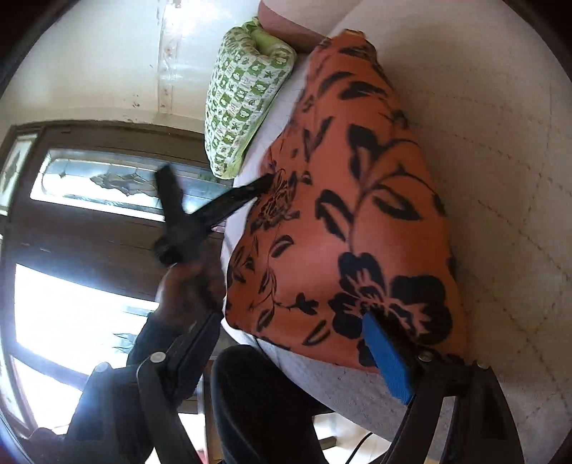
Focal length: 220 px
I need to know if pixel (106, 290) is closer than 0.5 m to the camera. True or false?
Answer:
false
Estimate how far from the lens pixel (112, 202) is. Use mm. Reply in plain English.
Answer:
The estimated depth of pixel (112, 202) from the camera is 903 mm.
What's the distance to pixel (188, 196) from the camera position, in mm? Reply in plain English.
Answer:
The range from the camera to pixel (188, 196) is 1129 mm.
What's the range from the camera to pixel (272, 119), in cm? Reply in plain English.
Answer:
The distance between the lens and pixel (272, 119) is 48.4 cm.
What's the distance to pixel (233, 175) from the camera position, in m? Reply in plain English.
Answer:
In this image, the depth of pixel (233, 175) is roughly 0.725 m.
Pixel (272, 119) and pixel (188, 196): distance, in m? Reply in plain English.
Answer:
The estimated distance from pixel (188, 196) to pixel (272, 119) is 0.832 m.
